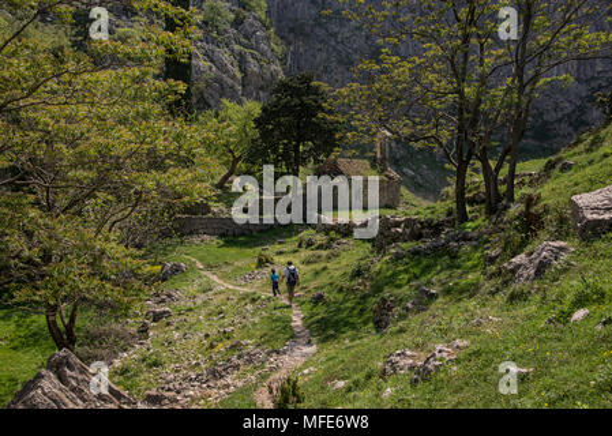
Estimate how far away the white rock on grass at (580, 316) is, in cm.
682.8
